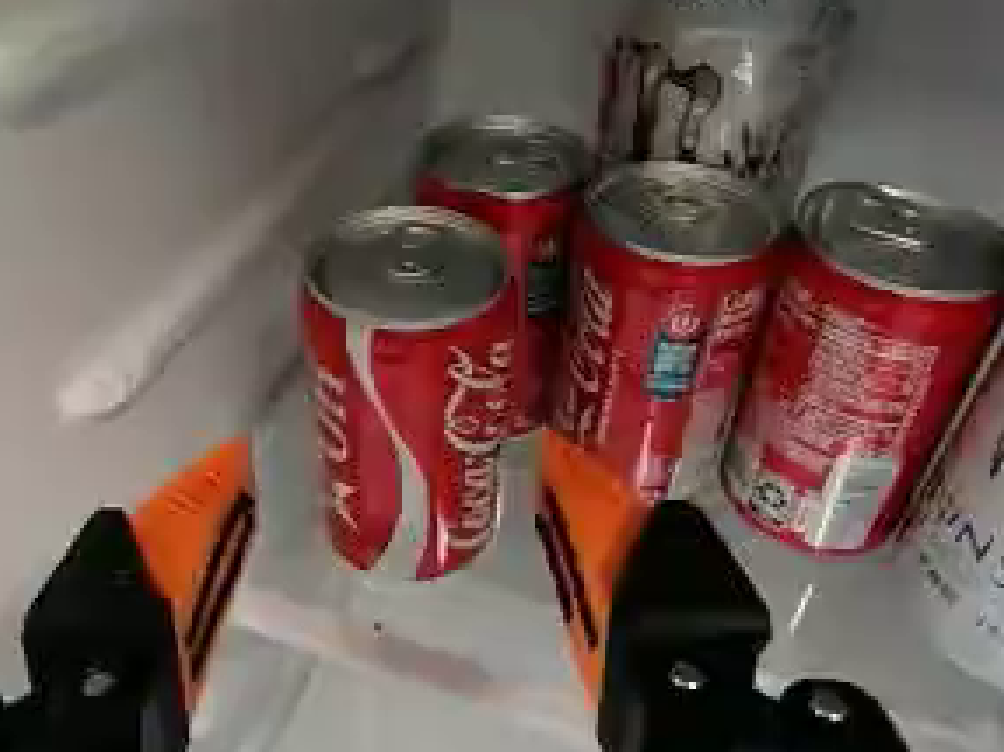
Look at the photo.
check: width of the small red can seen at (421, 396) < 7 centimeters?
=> Yes.
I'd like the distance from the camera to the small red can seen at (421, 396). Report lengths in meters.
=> 0.208
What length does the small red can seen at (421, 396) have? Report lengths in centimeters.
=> 11.1
